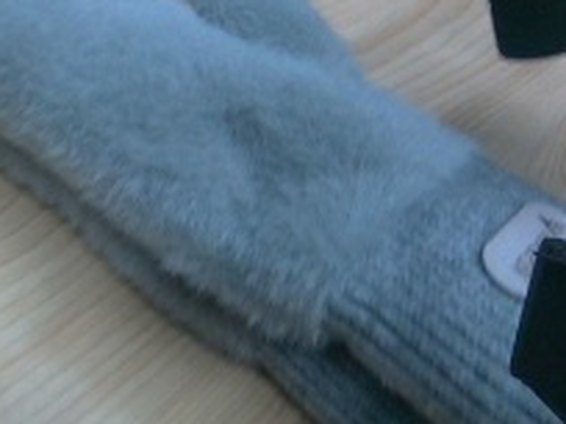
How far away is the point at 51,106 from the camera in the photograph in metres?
0.163

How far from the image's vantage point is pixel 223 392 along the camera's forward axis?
0.170 metres

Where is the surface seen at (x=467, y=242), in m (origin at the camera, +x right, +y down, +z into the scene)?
(0.044, 0.008, 0.160)

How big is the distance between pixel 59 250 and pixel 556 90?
10.57 inches

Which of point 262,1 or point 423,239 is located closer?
point 423,239

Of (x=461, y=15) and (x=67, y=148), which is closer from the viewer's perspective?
(x=67, y=148)

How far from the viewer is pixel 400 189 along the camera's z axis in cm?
16.5

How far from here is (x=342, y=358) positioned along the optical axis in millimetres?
160

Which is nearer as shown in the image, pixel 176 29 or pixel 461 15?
pixel 176 29

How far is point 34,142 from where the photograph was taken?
16.8cm

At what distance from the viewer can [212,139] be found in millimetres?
165

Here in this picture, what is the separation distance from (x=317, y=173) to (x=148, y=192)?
45 mm

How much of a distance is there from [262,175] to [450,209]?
4.9cm

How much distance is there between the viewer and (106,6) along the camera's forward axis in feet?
0.574

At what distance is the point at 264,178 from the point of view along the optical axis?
164 millimetres

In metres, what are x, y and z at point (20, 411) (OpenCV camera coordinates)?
(-0.069, 0.053, 0.147)

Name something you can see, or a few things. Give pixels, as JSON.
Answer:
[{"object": "small white label", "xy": [531, 242]}]

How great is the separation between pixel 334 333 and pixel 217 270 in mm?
34
